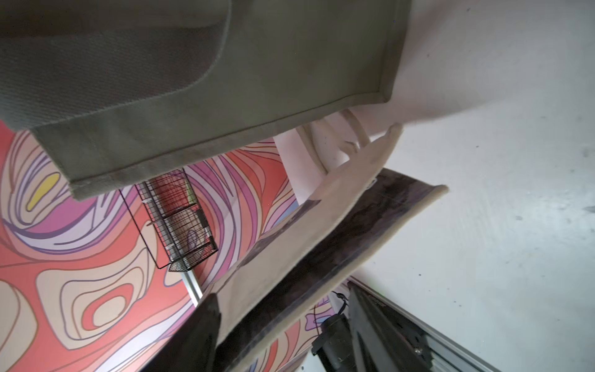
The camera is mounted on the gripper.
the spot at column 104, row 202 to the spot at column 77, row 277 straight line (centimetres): 18
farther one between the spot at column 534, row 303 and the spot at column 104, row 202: spot at column 104, row 202
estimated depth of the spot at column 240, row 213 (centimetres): 66
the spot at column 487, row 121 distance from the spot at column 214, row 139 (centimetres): 21
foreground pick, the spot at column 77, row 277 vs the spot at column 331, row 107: spot at column 331, row 107
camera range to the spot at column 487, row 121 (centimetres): 17
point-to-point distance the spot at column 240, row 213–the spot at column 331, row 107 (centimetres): 53
